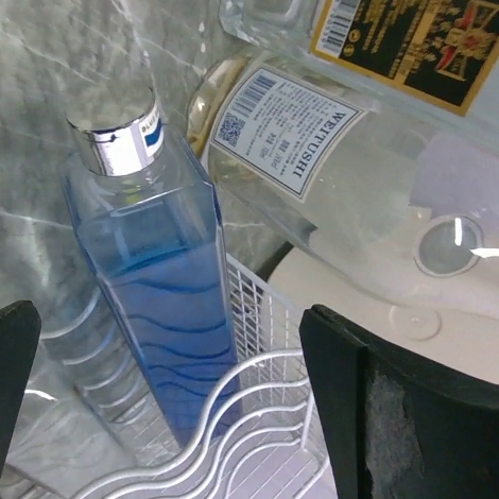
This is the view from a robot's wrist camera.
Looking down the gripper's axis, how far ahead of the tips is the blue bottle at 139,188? 54 millimeters
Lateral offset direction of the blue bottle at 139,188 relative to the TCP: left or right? left
